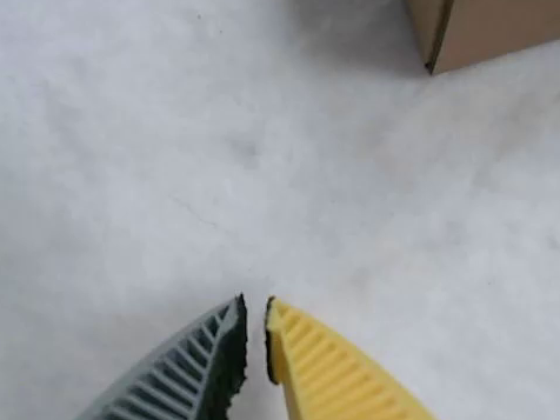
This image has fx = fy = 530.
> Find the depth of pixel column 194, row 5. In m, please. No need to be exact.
0.16 metres
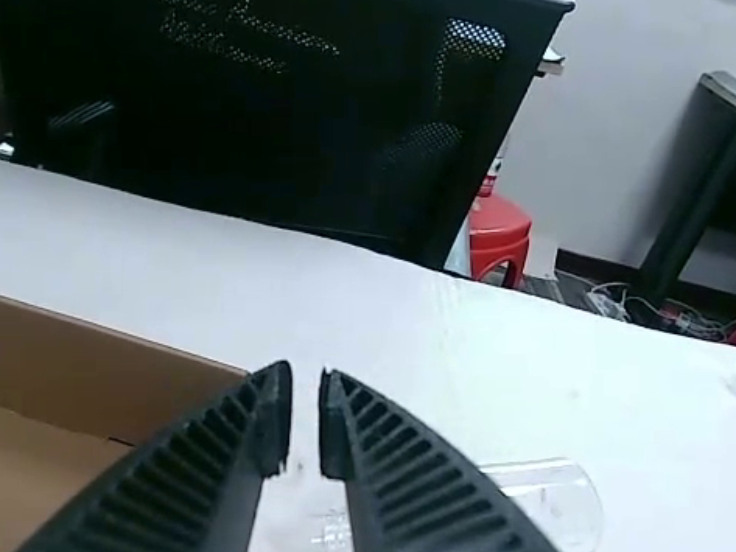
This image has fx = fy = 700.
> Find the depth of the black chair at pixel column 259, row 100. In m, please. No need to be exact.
0.56 metres
